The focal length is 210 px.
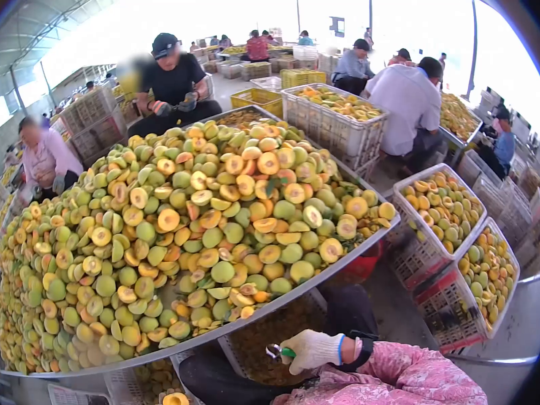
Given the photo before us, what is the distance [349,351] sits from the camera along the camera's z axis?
28.4 cm

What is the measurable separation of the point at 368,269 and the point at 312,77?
204.5 centimetres

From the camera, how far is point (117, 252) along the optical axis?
0.450m

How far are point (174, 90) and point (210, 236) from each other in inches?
49.27

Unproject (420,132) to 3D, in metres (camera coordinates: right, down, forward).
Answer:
(1.159, -0.547, 1.216)

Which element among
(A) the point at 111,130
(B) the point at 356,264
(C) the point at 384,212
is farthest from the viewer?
(A) the point at 111,130

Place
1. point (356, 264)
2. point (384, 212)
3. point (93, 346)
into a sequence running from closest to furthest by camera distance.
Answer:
point (93, 346), point (384, 212), point (356, 264)

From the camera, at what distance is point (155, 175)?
60.3cm

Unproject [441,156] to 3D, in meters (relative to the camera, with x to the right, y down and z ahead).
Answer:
(1.609, -0.456, 1.408)

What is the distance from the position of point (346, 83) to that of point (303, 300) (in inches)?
98.53

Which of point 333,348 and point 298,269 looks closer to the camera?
point 333,348

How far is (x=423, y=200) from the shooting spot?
639 mm

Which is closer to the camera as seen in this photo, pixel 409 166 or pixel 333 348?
pixel 333 348

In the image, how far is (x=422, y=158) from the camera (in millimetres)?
1329

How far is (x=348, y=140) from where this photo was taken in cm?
88.0

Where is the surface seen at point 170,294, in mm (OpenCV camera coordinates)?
(-289, 267, 512)

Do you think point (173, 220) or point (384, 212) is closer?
point (173, 220)

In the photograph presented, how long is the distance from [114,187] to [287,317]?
2.580 ft

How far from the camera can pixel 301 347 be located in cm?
32.3

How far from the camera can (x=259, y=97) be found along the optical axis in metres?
2.109

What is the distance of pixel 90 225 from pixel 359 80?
281.5cm

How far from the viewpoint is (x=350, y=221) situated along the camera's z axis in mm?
573

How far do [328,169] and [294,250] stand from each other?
352 millimetres
